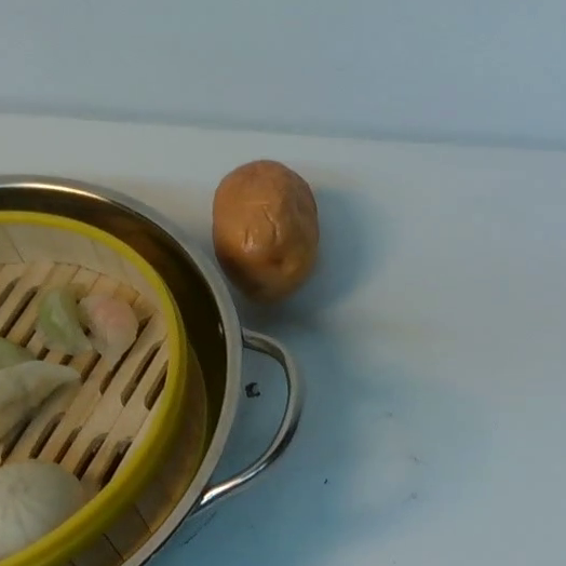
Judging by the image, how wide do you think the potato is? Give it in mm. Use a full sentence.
Edge to edge, the potato spans 59 millimeters.

